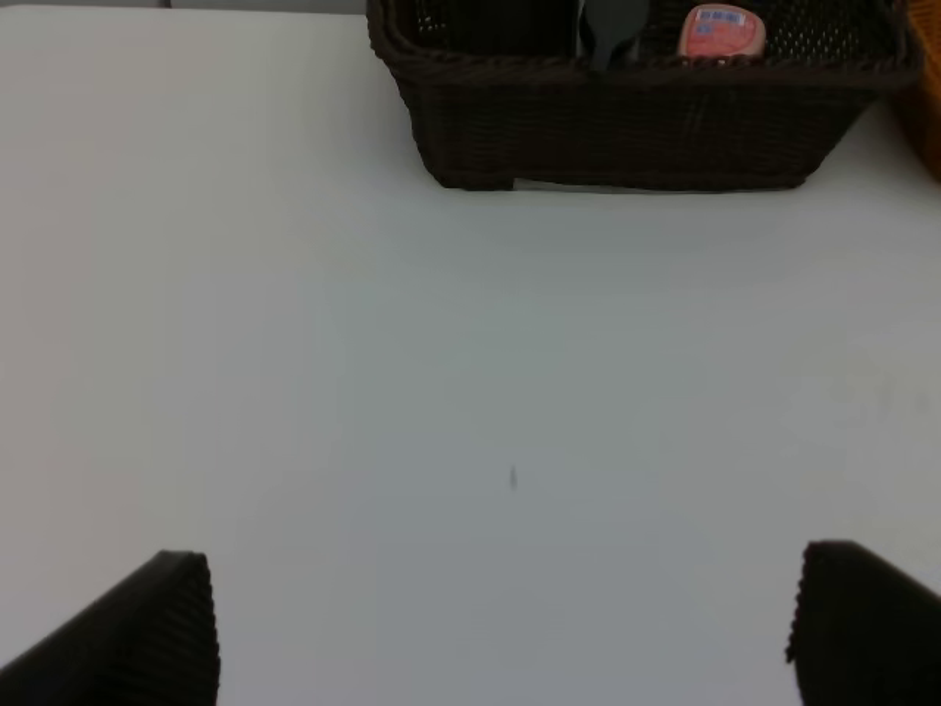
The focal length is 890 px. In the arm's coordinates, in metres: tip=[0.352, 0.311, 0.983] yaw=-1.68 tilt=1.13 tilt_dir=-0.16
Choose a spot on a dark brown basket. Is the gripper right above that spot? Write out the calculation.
Dark brown basket: pixel (665, 121)
Going straight down, the gripper lands: below the image
Error right in the image ≈ 0.113 m
Error up in the image ≈ 0.340 m
Image right, in the arm's axes = (cos(yaw), sin(yaw)) = (cos(-1.68), sin(-1.68)) = (-0.109, -0.994)
Image up, in the arm's axes = (-sin(yaw), cos(yaw)) = (0.994, -0.109)
Move = error right × image right + error up × image up = 0.113 × (-0.109, -0.994) + 0.340 × (0.994, -0.109) = (0.326, -0.149) m
New position = tip + move = (0.352, 0.311) + (0.326, -0.149) = (0.678, 0.162) m
Length of the move = √(0.326² + (-0.149)²) = 0.358 m
Lined up (within 0.02 m)? 0.358 ≥ 0.02, so no
